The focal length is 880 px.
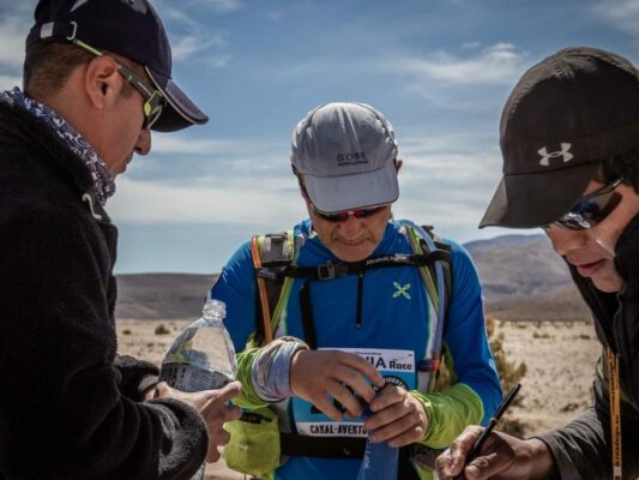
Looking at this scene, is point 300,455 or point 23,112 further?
point 300,455

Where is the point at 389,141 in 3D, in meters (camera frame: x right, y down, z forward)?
(0.25, -0.36, 3.21)

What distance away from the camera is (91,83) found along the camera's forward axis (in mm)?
2099

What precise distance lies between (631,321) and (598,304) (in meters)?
0.26

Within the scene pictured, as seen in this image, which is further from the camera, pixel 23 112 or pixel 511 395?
pixel 511 395

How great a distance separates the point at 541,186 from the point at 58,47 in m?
1.24

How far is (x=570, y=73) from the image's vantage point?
2214 mm

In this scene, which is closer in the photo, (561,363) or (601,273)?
(601,273)

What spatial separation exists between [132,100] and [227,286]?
1.08 metres

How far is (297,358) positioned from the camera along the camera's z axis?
9.07ft

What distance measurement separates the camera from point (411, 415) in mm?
2753

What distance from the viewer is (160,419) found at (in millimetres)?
2004

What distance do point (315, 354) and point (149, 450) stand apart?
899mm

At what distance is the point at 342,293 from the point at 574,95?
120 cm

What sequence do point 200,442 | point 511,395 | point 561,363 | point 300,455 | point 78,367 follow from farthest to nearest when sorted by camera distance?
1. point 561,363
2. point 300,455
3. point 511,395
4. point 200,442
5. point 78,367

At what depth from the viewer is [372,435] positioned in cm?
278

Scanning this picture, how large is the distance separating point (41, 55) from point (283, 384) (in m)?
1.26

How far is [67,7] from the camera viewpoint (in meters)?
2.18

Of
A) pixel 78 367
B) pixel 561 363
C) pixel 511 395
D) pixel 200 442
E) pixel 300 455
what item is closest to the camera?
pixel 78 367

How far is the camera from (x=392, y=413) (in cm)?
272

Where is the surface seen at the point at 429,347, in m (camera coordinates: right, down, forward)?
(0.39, 0.38, 3.09)

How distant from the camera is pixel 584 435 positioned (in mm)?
2825

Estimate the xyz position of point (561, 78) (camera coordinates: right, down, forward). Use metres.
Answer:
(0.60, -0.40, 2.21)
